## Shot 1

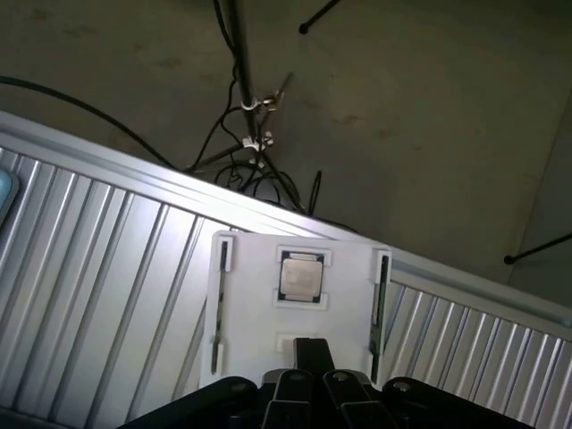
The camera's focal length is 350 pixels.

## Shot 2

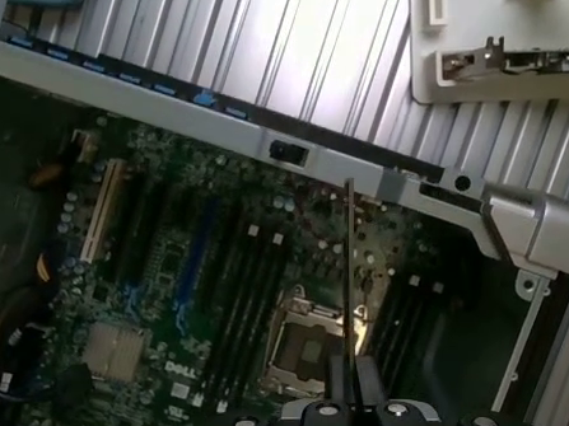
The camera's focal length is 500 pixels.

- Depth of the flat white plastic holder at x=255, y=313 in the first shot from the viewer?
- Approximately 37.9 centimetres.
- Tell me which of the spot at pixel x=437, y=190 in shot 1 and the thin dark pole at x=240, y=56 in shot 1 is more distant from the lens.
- The spot at pixel x=437, y=190 in shot 1 sits farther back.
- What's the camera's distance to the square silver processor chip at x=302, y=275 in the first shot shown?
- Roughly 37.1 centimetres from the viewpoint.
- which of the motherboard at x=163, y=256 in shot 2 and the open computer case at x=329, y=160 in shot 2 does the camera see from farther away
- the motherboard
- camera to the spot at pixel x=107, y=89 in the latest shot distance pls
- About 25.6 centimetres from the camera.
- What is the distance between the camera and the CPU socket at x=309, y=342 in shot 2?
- About 42.8 centimetres.
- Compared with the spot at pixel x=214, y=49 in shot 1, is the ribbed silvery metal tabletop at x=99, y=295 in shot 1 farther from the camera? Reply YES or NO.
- NO
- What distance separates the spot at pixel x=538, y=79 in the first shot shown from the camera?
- Roughly 135.9 centimetres from the viewpoint.
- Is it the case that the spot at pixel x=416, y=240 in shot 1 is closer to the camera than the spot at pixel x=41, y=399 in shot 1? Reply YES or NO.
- NO
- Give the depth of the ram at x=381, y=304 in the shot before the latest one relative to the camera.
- It's roughly 36.9 centimetres from the lens.
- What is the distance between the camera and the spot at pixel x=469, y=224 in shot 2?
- Around 27.6 centimetres.
